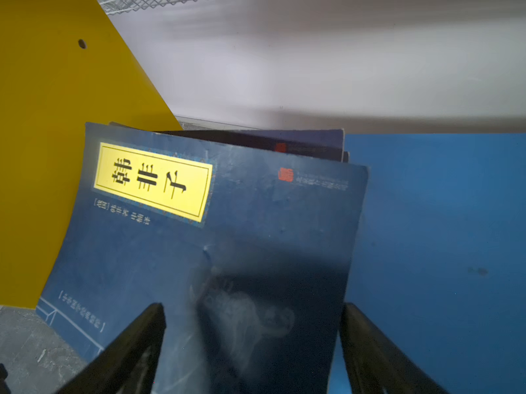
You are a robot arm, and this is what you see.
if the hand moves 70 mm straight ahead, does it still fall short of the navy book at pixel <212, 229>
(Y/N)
N
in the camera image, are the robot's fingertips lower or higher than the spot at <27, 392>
higher
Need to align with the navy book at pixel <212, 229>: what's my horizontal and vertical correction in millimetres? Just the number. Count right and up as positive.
[-18, +18]
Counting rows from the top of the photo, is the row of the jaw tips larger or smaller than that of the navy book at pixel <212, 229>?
larger
